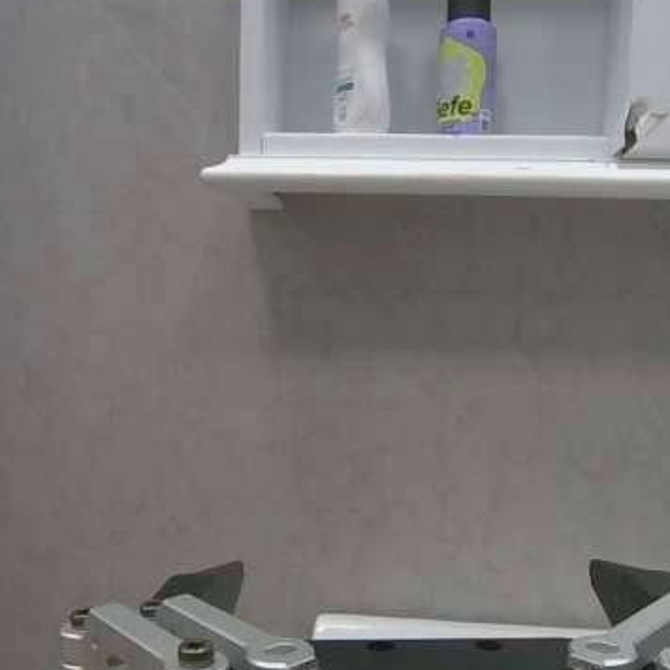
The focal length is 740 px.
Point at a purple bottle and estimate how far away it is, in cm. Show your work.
Position in the image: (471, 36)
Opposite edges: (439, 57), (495, 59)
Apparent span = sqrt((495 - 439)^2 + (59 - 57)^2) = 56 px
Actual span ≈ 4.2 cm
Depth = focal length * actual span / apparent span = 740 * 4.2 / 56 = 55.5 cm
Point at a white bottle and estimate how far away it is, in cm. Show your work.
Position in the image: (362, 83)
Opposite edges: (339, 38), (386, 38)
Apparent span = 386 - 339 = 47 px
Actual span ≈ 3.5 cm
Depth = focal length * actual span / apparent span = 740 * 3.5 / 47 = 55.1 cm
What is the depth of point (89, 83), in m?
0.637
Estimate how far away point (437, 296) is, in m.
0.628
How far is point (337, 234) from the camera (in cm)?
63.0
